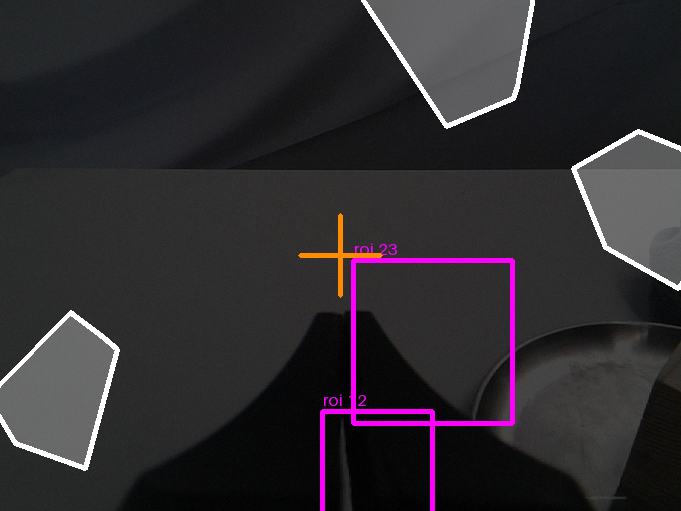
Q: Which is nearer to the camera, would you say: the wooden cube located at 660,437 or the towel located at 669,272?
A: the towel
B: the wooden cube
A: B
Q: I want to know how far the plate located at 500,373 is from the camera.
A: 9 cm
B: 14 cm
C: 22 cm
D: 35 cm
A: D
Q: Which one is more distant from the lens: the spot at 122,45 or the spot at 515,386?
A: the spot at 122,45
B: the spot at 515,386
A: A
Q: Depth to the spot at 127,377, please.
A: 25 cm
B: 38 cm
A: B
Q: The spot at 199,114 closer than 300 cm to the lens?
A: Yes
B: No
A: A
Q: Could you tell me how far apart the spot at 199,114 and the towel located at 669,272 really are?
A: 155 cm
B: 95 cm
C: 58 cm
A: B
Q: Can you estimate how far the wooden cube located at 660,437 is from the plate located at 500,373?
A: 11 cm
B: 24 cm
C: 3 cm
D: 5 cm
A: A
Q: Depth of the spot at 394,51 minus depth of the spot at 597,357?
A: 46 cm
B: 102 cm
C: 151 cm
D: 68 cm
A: D
